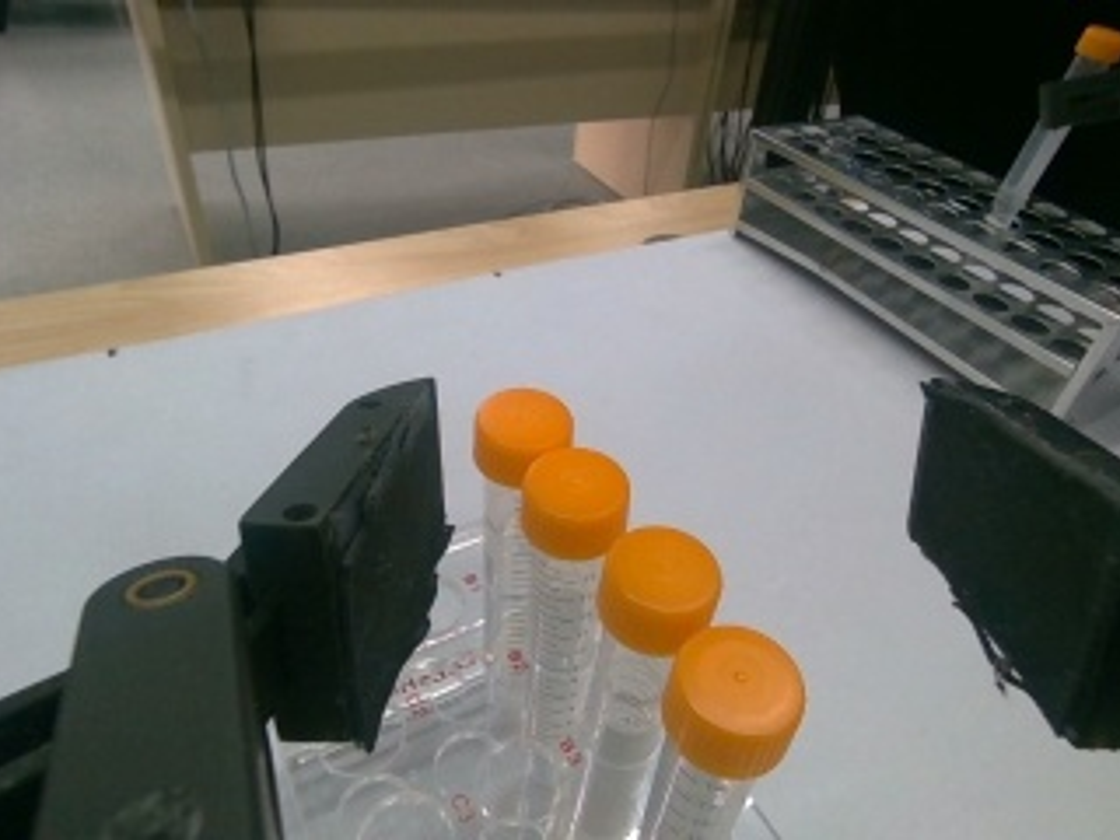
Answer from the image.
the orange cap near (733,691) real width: 19 mm.
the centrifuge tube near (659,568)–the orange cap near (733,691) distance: 25 mm.
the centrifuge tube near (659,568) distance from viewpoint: 131 mm.
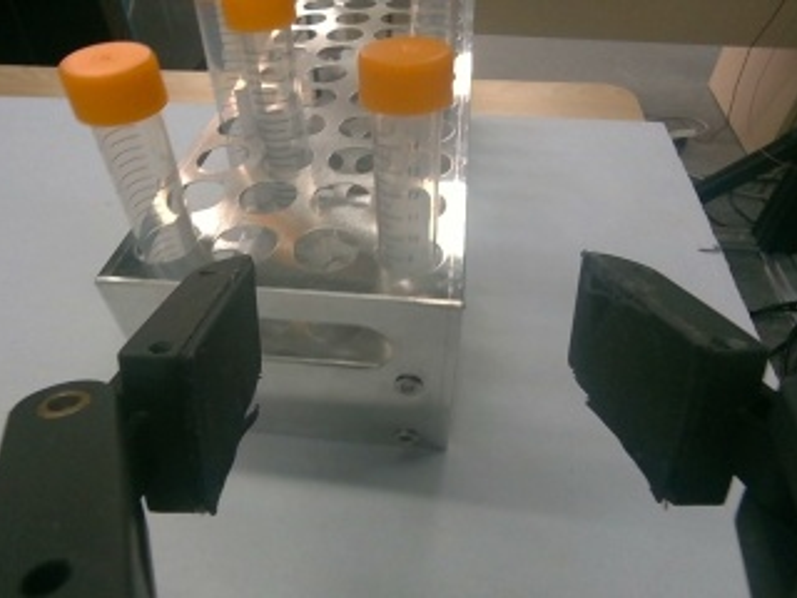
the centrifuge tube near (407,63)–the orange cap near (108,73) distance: 63 mm.
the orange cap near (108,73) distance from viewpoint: 113 mm.
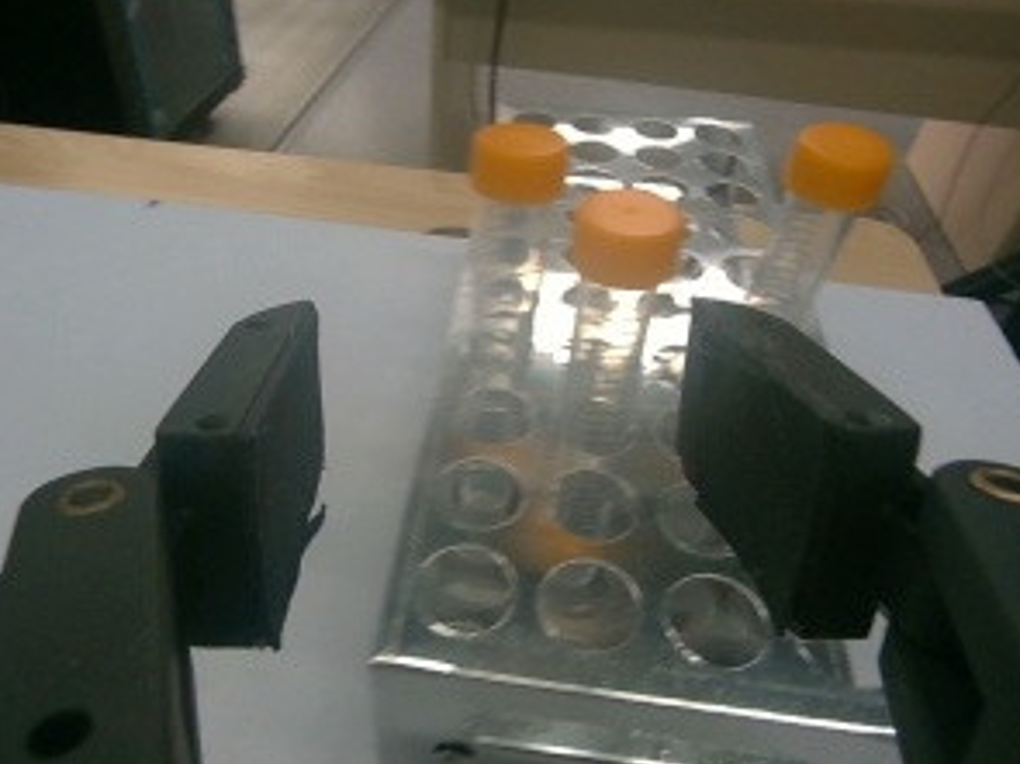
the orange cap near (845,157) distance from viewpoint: 162 mm.
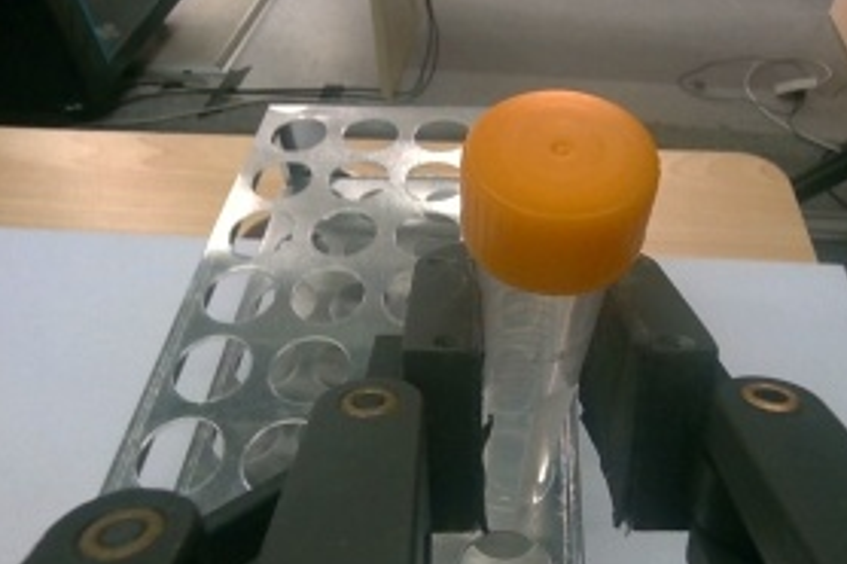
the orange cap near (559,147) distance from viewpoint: 63 mm.
